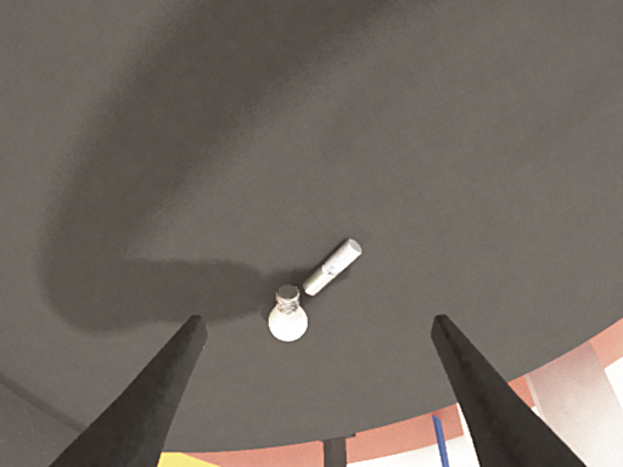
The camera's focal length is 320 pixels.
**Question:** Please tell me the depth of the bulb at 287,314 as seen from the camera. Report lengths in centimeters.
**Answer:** about 19.7 cm

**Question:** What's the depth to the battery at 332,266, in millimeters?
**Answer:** about 185 mm

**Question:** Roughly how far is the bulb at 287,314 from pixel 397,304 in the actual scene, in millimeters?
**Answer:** about 81 mm

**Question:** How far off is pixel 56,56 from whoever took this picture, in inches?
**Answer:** about 4.4 in

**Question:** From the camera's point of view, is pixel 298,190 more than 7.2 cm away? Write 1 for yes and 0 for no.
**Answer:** 1

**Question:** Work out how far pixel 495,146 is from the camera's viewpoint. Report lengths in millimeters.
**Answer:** about 148 mm

